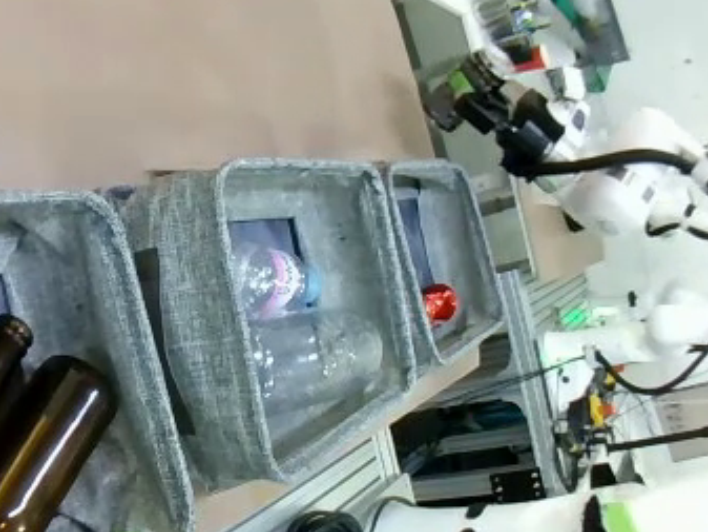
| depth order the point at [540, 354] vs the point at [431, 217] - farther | the point at [540, 354] |
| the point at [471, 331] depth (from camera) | 954 mm |
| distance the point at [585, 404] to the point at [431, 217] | 1352 mm |
